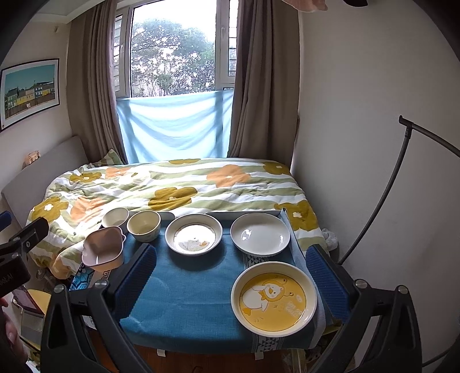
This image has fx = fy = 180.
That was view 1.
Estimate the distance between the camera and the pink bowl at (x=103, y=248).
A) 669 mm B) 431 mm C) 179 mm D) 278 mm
B
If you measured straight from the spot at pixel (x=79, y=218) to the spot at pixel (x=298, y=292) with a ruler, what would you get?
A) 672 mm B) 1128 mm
B
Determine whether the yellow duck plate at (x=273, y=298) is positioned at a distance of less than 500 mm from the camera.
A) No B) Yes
B
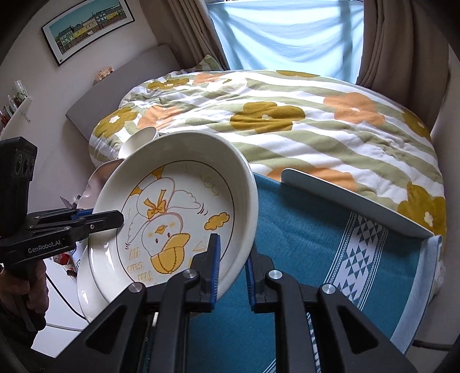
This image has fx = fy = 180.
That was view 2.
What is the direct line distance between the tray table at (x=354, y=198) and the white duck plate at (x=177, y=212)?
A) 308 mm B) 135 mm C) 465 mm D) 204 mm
D
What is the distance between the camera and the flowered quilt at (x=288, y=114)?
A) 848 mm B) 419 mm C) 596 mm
C
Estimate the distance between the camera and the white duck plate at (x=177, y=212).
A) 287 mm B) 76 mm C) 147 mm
C
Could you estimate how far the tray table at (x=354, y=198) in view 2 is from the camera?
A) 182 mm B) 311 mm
A
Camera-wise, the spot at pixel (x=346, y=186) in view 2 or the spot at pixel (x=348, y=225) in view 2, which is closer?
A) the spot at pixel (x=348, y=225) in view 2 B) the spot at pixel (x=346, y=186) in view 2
A
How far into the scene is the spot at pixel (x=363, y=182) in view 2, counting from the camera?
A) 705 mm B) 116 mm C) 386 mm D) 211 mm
C
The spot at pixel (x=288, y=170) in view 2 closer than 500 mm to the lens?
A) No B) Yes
B
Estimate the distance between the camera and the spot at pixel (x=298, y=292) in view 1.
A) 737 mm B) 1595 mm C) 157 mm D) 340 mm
D
